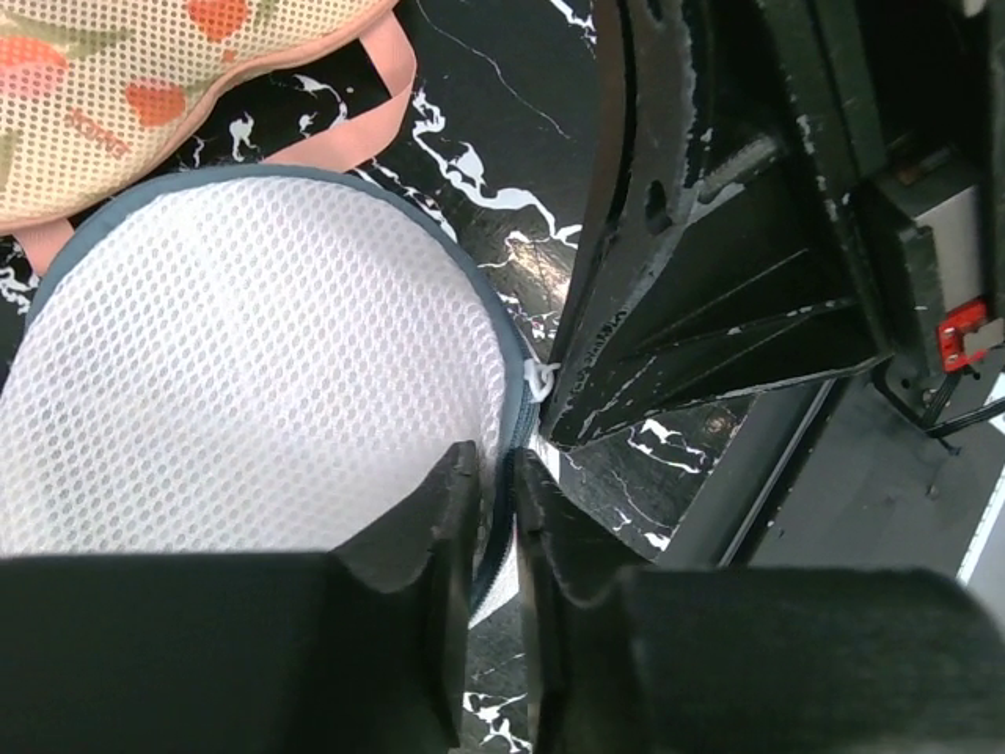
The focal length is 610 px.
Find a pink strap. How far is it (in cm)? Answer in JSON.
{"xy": [354, 140], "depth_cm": 29.1}
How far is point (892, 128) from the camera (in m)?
0.091
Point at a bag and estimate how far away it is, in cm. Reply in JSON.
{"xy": [193, 404], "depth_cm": 16.4}
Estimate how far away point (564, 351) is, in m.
0.146
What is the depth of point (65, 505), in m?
0.159
